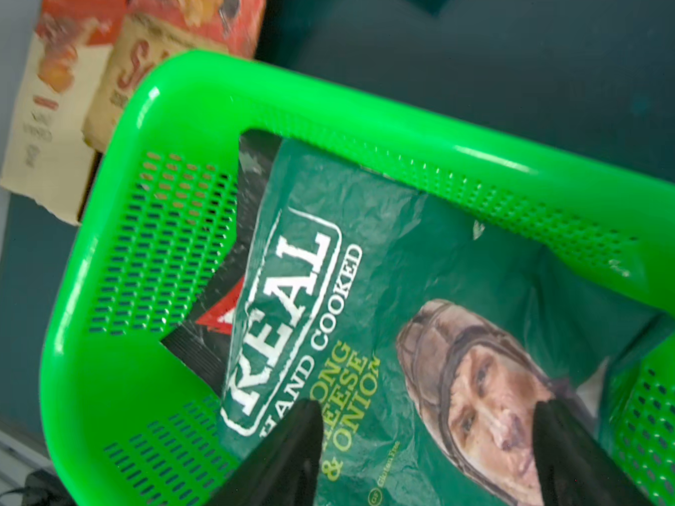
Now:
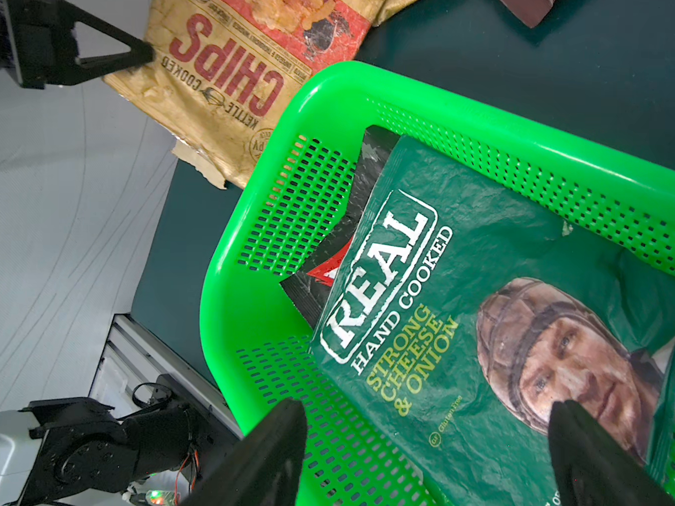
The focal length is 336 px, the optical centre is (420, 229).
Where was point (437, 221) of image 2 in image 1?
[343, 240]
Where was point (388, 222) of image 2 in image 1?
[282, 250]
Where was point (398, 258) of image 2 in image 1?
[303, 290]
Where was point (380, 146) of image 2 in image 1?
[261, 155]
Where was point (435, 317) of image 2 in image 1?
[357, 354]
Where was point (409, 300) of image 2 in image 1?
[323, 339]
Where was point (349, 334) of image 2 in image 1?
[252, 396]
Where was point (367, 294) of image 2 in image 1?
[269, 342]
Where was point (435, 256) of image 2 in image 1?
[347, 282]
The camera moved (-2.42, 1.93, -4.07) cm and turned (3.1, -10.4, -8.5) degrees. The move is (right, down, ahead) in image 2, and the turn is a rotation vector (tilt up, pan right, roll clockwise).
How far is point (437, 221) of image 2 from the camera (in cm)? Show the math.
Same point in image 1: (343, 240)
Lens distortion: small
Without the rotation = (343, 240) rotated by (-3.1, 10.4, 8.5) degrees = (403, 251)
Parallax in x = 403 - 437 = -34 px
Pixels from centre = 403 - 420 = -17 px
Depth = (focal length * move right - pixels from centre * move ahead) / parallax = (336 * (-2.42) - (-17) * (-4.07)) / (-34) = (-813.12 - 69.19) / (-34) = -882.31 / (-34) = 26.0 cm
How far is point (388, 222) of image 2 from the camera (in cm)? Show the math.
Same point in image 1: (282, 250)
Lens distortion: small
Without the rotation = (282, 250) rotated by (-3.1, 10.4, 8.5) degrees = (346, 251)
Parallax in x = 346 - 388 = -42 px
Pixels from centre = 346 - 420 = -74 px
Depth = (focal length * move right - pixels from centre * move ahead) / parallax = (336 * (-2.42) - (-74) * (-4.07)) / (-42) = (-813.12 - 301.18) / (-42) = -1114.3 / (-42) = 26.5 cm
